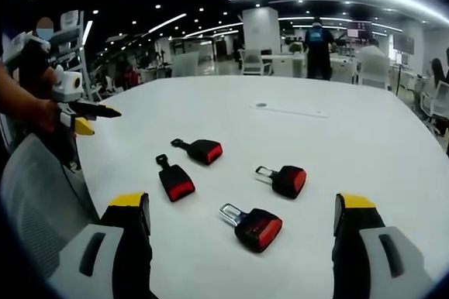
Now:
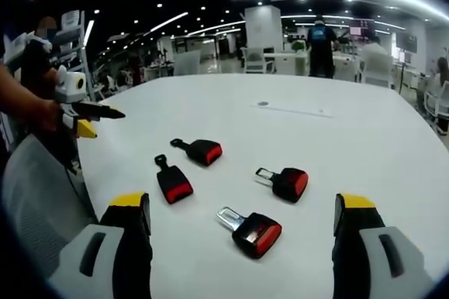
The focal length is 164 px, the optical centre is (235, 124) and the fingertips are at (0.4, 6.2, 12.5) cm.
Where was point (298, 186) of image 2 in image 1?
[296, 183]
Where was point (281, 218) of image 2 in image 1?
[281, 213]
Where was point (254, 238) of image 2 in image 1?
[256, 233]
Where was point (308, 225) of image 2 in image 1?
[307, 220]
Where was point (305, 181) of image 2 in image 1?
[304, 178]
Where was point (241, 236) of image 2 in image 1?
[244, 230]
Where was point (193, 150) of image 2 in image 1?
[194, 150]
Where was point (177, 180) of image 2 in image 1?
[179, 178]
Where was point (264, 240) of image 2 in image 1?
[265, 234]
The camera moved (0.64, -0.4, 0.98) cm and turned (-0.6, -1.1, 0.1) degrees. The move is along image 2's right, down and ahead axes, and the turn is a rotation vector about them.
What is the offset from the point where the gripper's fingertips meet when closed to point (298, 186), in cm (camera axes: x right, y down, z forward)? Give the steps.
In image 1: (296, 183)
Lens distortion: too large to triangulate
Depth ≈ 22.0 cm
Right of the camera ≈ 9.3 cm
Down from the camera ≈ 9.3 cm
Offset = (right, down, depth) − fingertips = (9.3, 9.3, 22.0) − (0.4, 6.2, 12.5) = (8.9, 3.1, 9.5) cm
Is that point where the fingertips would close? no
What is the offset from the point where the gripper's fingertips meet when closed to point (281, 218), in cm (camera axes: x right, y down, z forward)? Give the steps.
In image 1: (281, 213)
Lens distortion: too large to triangulate
Depth ≈ 20.0 cm
Right of the camera ≈ 6.6 cm
Down from the camera ≈ 13.4 cm
Offset = (right, down, depth) − fingertips = (6.6, 13.4, 20.0) − (0.4, 6.2, 12.5) = (6.2, 7.2, 7.5) cm
Is that point where the fingertips would close? no
